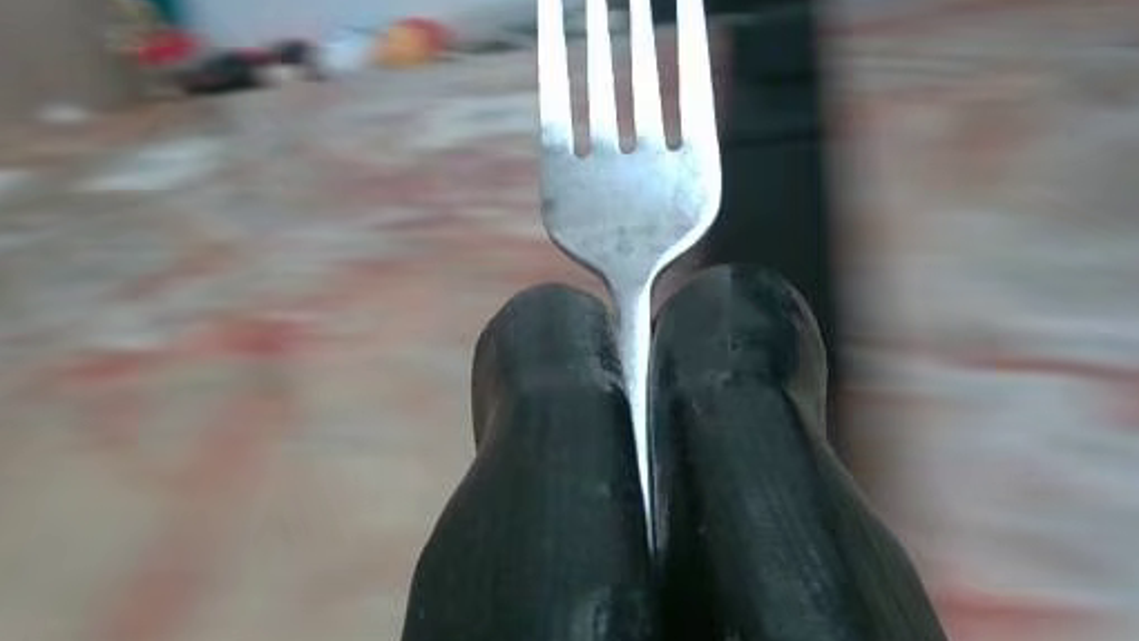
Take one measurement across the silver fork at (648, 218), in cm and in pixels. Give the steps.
Physical size ~ 2.1 cm
Edge pixels: (546, 221), (714, 217)
Size in the image = sqrt((714 - 546)**2 + (221 - 217)**2) = 168 px
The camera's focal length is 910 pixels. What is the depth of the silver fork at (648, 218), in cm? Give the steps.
Depth = focal length * physical size / size in the image = 910 * 2.1 / 168 = 11.4 cm
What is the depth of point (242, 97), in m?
0.901
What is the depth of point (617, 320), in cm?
10.5
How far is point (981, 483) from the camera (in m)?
0.230
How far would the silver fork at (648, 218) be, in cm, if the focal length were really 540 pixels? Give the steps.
Depth = focal length * physical size / size in the image = 540 * 2.1 / 168 = 6.8 cm
